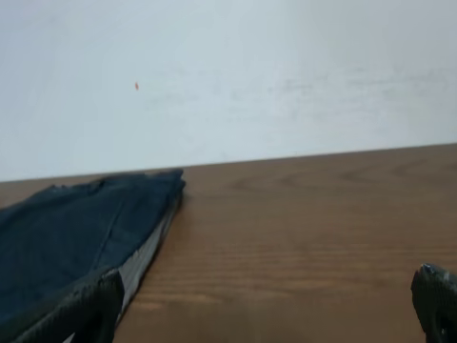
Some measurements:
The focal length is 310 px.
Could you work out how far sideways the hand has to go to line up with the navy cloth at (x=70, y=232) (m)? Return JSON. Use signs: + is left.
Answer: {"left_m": 0.231}
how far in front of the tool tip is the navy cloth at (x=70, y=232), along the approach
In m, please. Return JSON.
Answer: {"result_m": 0.218}
